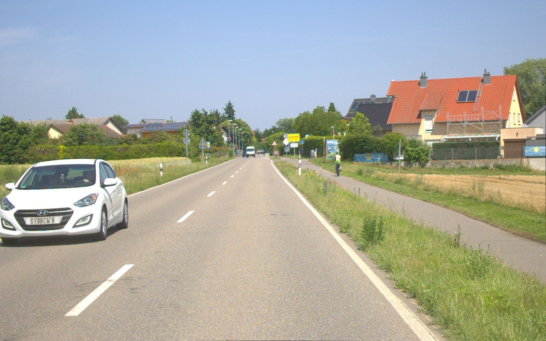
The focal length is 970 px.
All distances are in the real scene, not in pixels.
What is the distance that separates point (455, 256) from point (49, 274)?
5.38 meters

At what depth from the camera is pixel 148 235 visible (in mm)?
17538

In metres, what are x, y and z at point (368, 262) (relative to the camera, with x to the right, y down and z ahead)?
(1.32, 1.28, 13.26)

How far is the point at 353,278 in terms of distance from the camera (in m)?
11.5

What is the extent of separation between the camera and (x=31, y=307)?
965 cm

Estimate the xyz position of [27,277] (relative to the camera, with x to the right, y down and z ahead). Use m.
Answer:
(-3.01, 1.36, 12.05)

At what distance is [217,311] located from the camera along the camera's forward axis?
9.17 m

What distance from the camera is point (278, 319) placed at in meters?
8.78

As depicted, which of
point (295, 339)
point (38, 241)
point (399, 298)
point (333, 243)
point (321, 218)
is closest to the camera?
point (295, 339)

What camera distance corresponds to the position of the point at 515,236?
21751 mm

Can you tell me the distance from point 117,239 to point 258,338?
9642 millimetres

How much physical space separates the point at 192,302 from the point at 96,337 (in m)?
1.88

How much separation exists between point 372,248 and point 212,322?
655 cm

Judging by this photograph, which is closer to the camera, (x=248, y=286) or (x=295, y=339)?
(x=295, y=339)

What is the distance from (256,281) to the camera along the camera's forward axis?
11.3 m

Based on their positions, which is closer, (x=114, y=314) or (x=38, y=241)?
(x=114, y=314)

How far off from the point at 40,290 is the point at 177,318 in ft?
8.37

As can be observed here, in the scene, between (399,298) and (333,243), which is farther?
(333,243)

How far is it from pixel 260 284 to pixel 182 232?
7194mm

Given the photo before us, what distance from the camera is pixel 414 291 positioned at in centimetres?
1033

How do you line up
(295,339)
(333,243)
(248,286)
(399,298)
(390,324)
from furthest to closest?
(333,243), (248,286), (399,298), (390,324), (295,339)

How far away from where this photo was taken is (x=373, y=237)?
14.6 metres

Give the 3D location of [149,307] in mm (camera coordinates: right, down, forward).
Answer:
(-1175, 1346, 9410)
